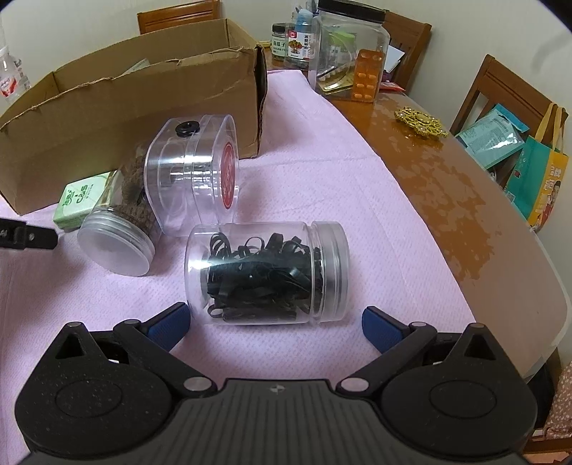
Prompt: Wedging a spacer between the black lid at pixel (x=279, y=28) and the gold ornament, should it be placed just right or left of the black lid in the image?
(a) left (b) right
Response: (b)

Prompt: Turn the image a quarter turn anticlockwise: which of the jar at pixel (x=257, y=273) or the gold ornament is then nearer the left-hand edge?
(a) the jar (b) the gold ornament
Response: (b)

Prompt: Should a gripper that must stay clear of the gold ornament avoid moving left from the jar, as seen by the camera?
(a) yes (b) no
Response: (b)

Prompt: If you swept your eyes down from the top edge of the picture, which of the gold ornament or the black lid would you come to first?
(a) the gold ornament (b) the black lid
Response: (b)

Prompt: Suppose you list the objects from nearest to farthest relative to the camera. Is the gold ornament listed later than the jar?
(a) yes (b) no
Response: (a)

